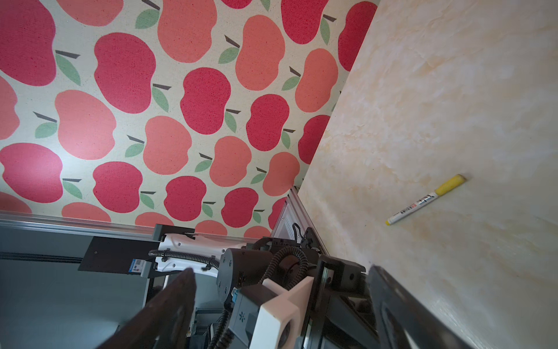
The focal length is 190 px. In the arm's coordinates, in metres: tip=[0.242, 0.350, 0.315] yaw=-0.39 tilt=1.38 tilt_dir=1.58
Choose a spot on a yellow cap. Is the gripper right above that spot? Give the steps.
Yellow cap: at (450, 185)
Where the gripper would land: (542, 300)
Gap right in the picture ≈ -0.012 m
Gap up in the picture ≈ 0.137 m
Picture right, in the arm's axes = (cos(yaw), sin(yaw)) = (cos(-0.39), sin(-0.39)) = (0.925, -0.380)
Picture up, in the arm's axes = (-sin(yaw), cos(yaw)) = (0.380, 0.925)
Move = gap right * picture right + gap up * picture up = -0.012 * (0.925, -0.380) + 0.137 * (0.380, 0.925) = (0.041, 0.131) m
Goal = tip + move = (0.242, 0.350) + (0.041, 0.131) = (0.283, 0.481) m
Distance to move = sqrt(0.041^2 + 0.131^2) = 0.137 m
Lined up (within 0.02 m)? 0.137 >= 0.02, so no
